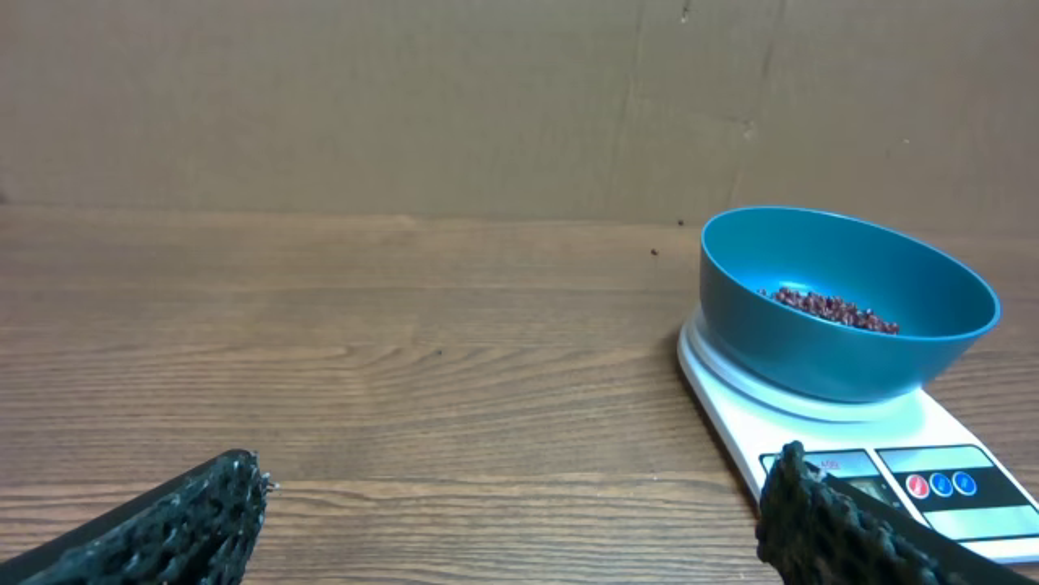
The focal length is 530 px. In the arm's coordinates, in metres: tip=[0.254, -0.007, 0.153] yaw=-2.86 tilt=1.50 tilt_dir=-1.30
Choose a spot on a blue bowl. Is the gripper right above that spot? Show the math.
Blue bowl: pixel (814, 251)
Where the gripper would land: below the picture
Gap right in the picture ≈ 0.231 m
Gap up in the picture ≈ 0.299 m
Picture right, in the arm's axes = (cos(yaw), sin(yaw)) = (cos(-2.86), sin(-2.86)) = (-0.961, -0.278)
Picture up, in the arm's axes = (-sin(yaw), cos(yaw)) = (0.278, -0.961)
Move = gap right × picture right + gap up × picture up = 0.231 × (-0.961, -0.278) + 0.299 × (0.278, -0.961) = (-0.139, -0.352) m
Target = tip + move = (0.254, -0.007) + (-0.139, -0.352) = (0.115, -0.359) m
Distance to move = √((-0.139)² + (-0.352)²) = 0.378 m
Lined up (within 0.02 m)? 0.378 ≥ 0.02, so no
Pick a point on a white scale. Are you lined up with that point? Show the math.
White scale: pixel (893, 446)
Where the gripper would land: below the picture
Gap right in the picture ≈ 0.230 m
Gap up in the picture ≈ 0.155 m
Picture right, in the arm's axes = (cos(yaw), sin(yaw)) = (cos(-2.86), sin(-2.86)) = (-0.961, -0.278)
Picture up, in the arm's axes = (-sin(yaw), cos(yaw)) = (0.278, -0.961)
Move = gap right × picture right + gap up × picture up = 0.230 × (-0.961, -0.278) + 0.155 × (0.278, -0.961) = (-0.178, -0.213) m
Target = tip + move = (0.254, -0.007) + (-0.178, -0.213) = (0.076, -0.220) m
Distance to move = √((-0.178)² + (-0.213)²) = 0.278 m
Lined up (within 0.02 m)? 0.278 ≥ 0.02, so no
